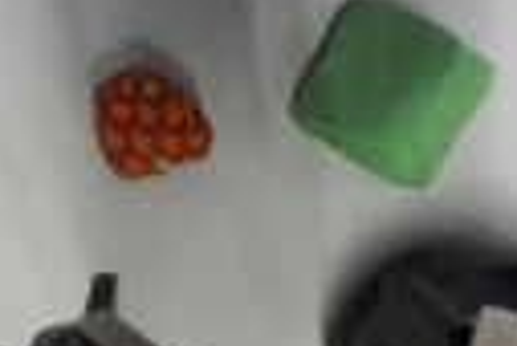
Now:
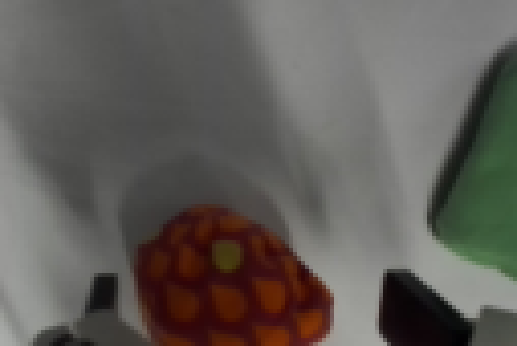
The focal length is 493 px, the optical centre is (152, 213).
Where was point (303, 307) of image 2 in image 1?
[192, 128]
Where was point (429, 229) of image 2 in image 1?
[289, 110]
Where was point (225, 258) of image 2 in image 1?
[149, 89]
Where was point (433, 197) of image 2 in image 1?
[295, 89]
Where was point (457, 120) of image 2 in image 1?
[316, 40]
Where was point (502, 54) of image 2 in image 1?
[348, 1]
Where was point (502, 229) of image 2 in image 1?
[324, 110]
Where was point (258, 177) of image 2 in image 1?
[185, 56]
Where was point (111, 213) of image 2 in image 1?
[84, 65]
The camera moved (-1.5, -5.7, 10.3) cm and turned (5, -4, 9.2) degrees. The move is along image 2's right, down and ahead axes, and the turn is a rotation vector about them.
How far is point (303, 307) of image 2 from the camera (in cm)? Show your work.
Match in image 1: (192, 128)
Lens distortion: small
With the camera's turn undone = (192, 128) rotated by (-5, 4, -9.2) degrees = (215, 163)
Shift in y = 163 - 307 = -144 px
Pixels from centre = 163 - 213 = -50 px
Depth = (focal length · move down - pixels from centre · move ahead) / shift = (493 · (-5.7) - (-50) · 10.3) / (-144) = (-2810.1 - (-515)) / (-144) = -2295.1 / (-144) = 15.9 cm
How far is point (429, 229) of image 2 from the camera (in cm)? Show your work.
Match in image 1: (289, 110)
Lens distortion: small
With the camera's turn undone = (289, 110) rotated by (-5, 4, -9.2) degrees = (309, 129)
Shift in x = 309 - 429 = -120 px
Pixels from centre = 309 - 152 = 157 px
Depth = (focal length · move right - pixels from centre · move ahead) / shift = (493 · (-1.5) - 157 · 10.3) / (-120) = (-739.5 - 1617.1) / (-120) = -2356.6 / (-120) = 19.6 cm
